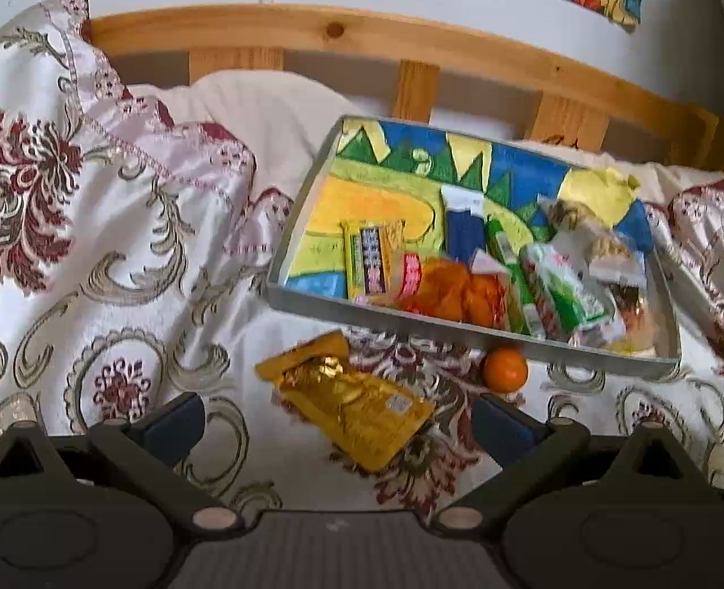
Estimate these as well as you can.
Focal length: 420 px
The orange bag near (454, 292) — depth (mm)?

305 mm

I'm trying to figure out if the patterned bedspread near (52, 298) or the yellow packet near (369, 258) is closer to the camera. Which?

The patterned bedspread

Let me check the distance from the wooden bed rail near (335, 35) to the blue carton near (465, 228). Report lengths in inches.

10.8 in

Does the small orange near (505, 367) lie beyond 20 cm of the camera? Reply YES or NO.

YES

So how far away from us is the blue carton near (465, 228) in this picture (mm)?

379 mm

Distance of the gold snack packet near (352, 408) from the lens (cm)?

25.4 cm

